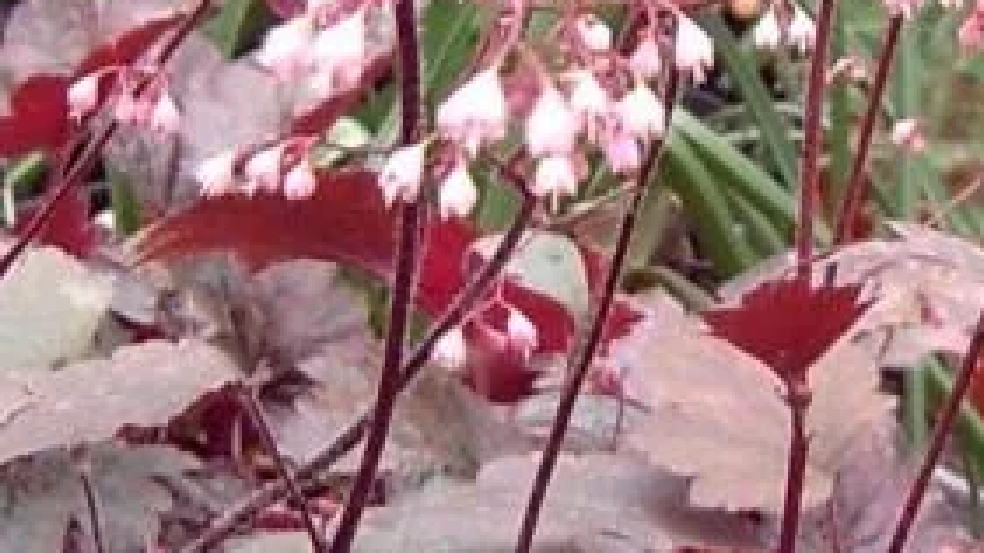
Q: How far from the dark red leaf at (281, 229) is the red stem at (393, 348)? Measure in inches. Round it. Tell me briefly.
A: 3in
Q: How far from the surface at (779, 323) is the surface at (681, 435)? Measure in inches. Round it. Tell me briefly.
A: 5in
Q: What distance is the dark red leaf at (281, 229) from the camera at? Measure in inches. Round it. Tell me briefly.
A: Approximately 33in.
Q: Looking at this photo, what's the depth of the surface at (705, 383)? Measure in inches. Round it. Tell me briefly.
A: 35in.
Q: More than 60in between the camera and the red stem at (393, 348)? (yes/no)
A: No
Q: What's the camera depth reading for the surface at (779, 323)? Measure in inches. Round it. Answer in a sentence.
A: It's about 31in away.
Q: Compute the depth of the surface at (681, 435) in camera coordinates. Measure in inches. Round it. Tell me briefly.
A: Around 35in.
